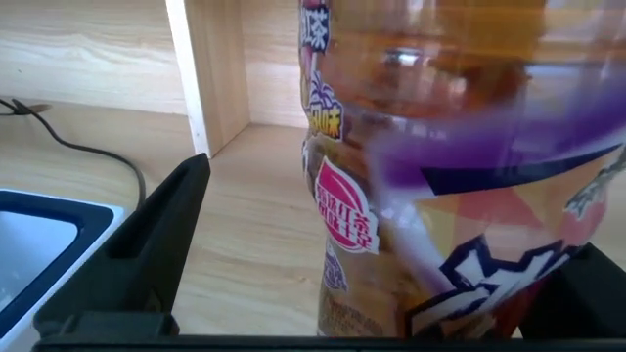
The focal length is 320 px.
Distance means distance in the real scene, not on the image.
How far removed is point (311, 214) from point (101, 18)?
38.3cm

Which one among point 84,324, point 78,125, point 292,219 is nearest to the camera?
point 84,324

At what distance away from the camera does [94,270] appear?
2.83 inches

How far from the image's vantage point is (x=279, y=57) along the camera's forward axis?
1.190ft

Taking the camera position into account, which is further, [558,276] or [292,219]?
[292,219]

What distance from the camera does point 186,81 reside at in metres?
0.306

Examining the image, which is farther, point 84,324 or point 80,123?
point 80,123

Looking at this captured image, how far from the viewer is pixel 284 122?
40.4 cm

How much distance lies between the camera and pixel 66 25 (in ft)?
1.393

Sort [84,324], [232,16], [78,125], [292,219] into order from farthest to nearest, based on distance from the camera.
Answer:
1. [78,125]
2. [232,16]
3. [292,219]
4. [84,324]

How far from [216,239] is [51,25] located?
427 mm

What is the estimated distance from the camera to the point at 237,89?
0.376 meters

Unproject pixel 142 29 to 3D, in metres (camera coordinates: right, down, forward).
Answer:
(-0.210, -0.184, 0.392)

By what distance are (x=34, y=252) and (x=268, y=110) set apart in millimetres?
289

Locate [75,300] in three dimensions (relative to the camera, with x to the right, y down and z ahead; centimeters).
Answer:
(-4.9, 2.5, 6.6)

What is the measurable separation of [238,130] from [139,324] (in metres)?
0.342

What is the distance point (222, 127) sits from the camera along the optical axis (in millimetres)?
356

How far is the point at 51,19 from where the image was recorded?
0.425 meters

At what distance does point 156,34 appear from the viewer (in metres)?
0.389

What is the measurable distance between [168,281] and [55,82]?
0.563 m

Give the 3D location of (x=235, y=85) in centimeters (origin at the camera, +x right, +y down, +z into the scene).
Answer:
(-8.9, -10.7, 36.9)

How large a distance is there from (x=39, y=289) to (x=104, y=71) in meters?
0.415

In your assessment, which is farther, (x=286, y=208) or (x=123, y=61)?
(x=123, y=61)
